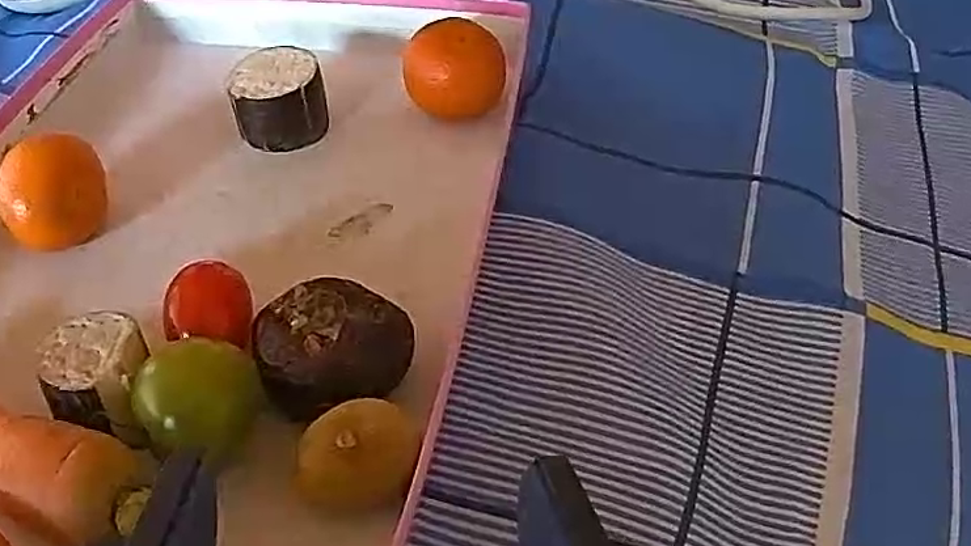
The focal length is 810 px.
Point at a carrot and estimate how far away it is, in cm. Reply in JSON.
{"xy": [58, 477], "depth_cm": 16.7}
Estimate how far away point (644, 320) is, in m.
0.225
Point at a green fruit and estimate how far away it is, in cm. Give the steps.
Pixel: (197, 394)
Edges: (134, 386), (257, 410)
Size in pixels = √((257 − 134)² + (410 − 386)²) = 125 px
Physical size ≈ 3.0 cm
Distance = focal length × physical size / size in pixels = 810 × 3.0 / 125 = 19.4 cm
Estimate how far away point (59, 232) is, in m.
0.245
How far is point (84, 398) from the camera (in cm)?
18.8
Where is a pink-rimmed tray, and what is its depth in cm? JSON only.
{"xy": [385, 204], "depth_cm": 26.4}
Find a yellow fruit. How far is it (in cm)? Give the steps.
Pixel: (357, 458)
Edges: (298, 447), (416, 461)
Size in pixels = √((416 − 298)² + (461 − 447)²) = 119 px
Physical size ≈ 2.7 cm
Distance = focal length × physical size / size in pixels = 810 × 2.7 / 119 = 18.4 cm
